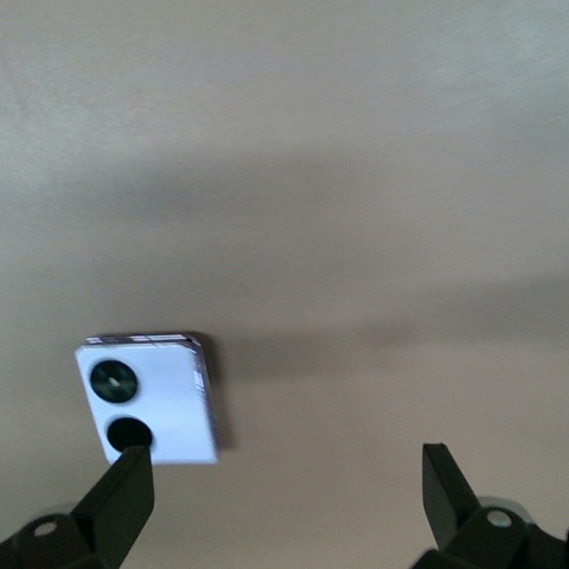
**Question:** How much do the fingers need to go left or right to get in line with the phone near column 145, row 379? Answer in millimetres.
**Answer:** 89mm to the left

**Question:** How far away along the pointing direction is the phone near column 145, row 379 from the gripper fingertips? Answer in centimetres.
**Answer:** Approximately 10.2cm

